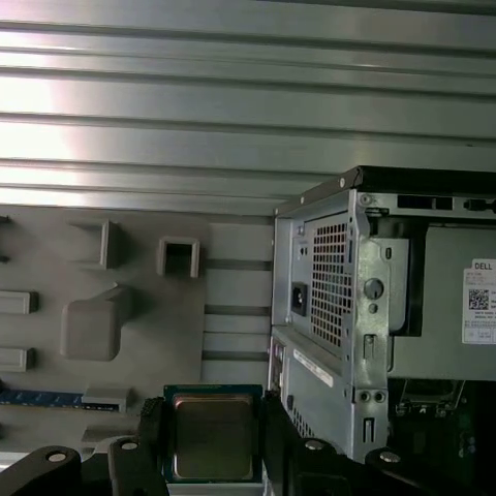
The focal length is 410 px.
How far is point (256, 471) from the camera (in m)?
0.149
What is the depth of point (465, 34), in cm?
36.3
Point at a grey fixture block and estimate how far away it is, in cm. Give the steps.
Position in the image: (92, 322)
Edges: (94, 359), (97, 295)
Size in the image = sqrt((97 - 94)^2 + (359 - 295)^2) = 64 px
True size: about 3.3 cm
Distance from the camera = focal length * true size / size in the image = 410 * 3.3 / 64 = 21.1 cm
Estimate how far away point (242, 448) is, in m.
0.148
